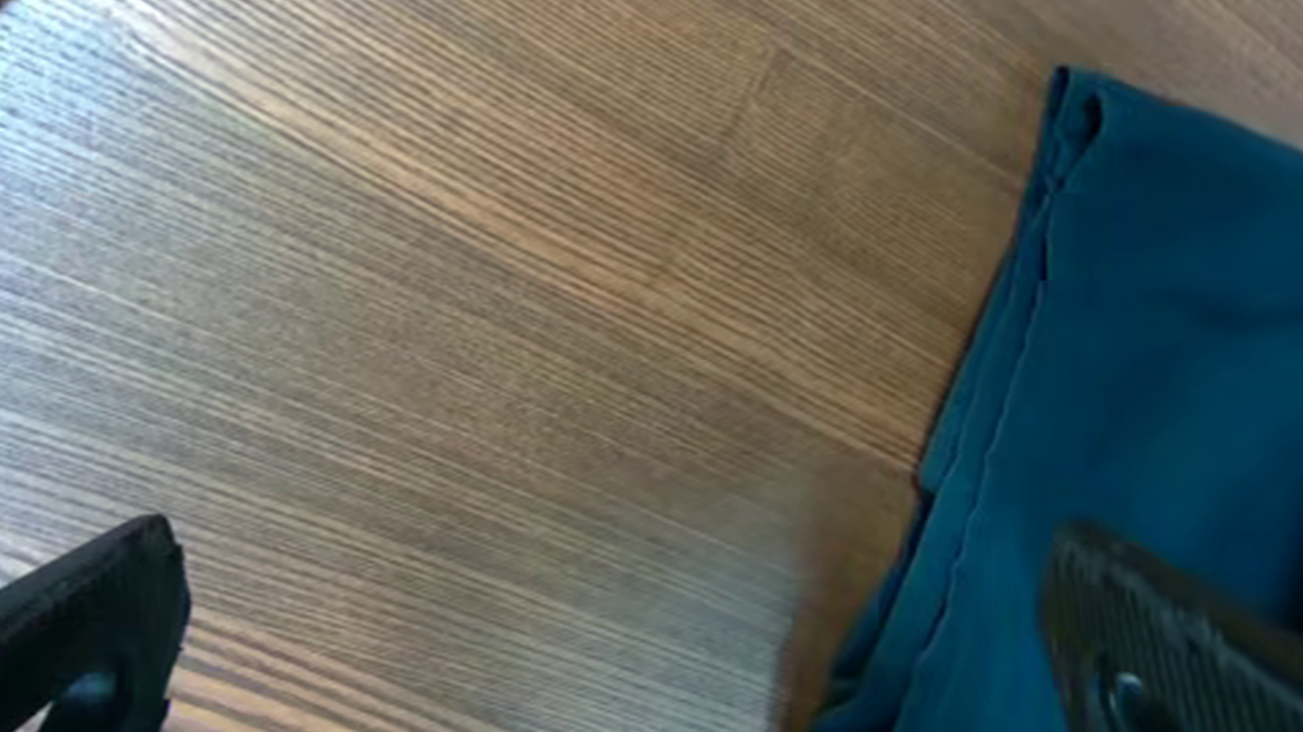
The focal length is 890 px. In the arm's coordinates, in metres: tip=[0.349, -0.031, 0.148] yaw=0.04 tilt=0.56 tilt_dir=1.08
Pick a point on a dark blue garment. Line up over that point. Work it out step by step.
Dark blue garment: pixel (1220, 393)
Where the gripper would land: (439, 378)
Error right in the image ≈ 0.286 m
Error up in the image ≈ -0.012 m
Image right, in the arm's axes = (cos(yaw), sin(yaw)) = (cos(0.04), sin(0.04)) = (0.999, 0.040)
Image up, in the arm's axes = (-sin(yaw), cos(yaw)) = (-0.040, 0.999)
Move = error right × image right + error up × image up = 0.286 × (0.999, 0.040) + (-0.012) × (-0.040, 0.999) = (0.286, -0.001) m
Target = tip + move = (0.349, -0.031) + (0.286, -0.001) = (0.635, -0.032) m
Length of the move = √(0.286² + (-0.001)²) = 0.286 m
Lined up already (within 0.02 m)? 0.286 ≥ 0.02, so no
